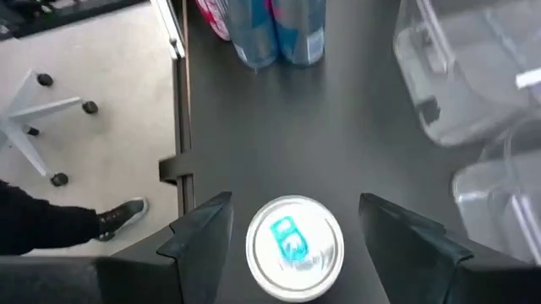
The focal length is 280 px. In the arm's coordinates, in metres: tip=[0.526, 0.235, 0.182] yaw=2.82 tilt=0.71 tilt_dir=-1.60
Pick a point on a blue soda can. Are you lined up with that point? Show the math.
Blue soda can: pixel (248, 17)
Going straight down, the gripper lands at: (310, 213)
Gap right in the picture ≈ -0.057 m
Gap up in the picture ≈ 0.194 m
Picture right, in the arm's axes = (cos(yaw), sin(yaw)) = (cos(2.82), sin(2.82)) = (-0.949, 0.316)
Picture up, in the arm's axes = (-sin(yaw), cos(yaw)) = (-0.316, -0.949)
Move = gap right × picture right + gap up × picture up = -0.057 × (-0.949, 0.316) + 0.194 × (-0.316, -0.949) = (-0.007, -0.202) m
Target = tip + move = (0.526, 0.235) + (-0.007, -0.202) = (0.519, 0.033) m
Distance to move = √((-0.007)² + (-0.202)²) = 0.202 m
Lined up (within 0.02 m)? 0.202 ≥ 0.02, so no
